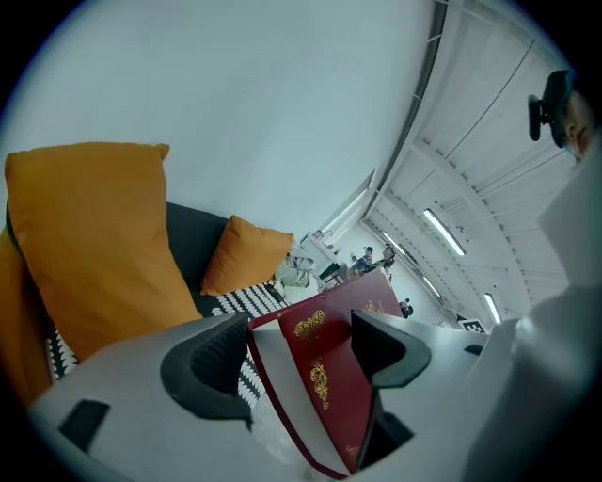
Of the spot at pixel <327, 252> and the spot at pixel <408, 177>, the more distant from the viewpoint is the spot at pixel <408, 177>.
Of the spot at pixel <309, 186> and the spot at pixel <351, 294>, the more distant from the viewpoint is the spot at pixel <309, 186>.
Of the spot at pixel <408, 249> and the spot at pixel <298, 339>, the more distant from the viewpoint is the spot at pixel <408, 249>.
The image puts the spot at pixel <328, 358> at a depth of 7.3 cm.
distance from the spot at pixel <408, 249> to the spot at pixel <327, 252> is roughly 405.0 cm
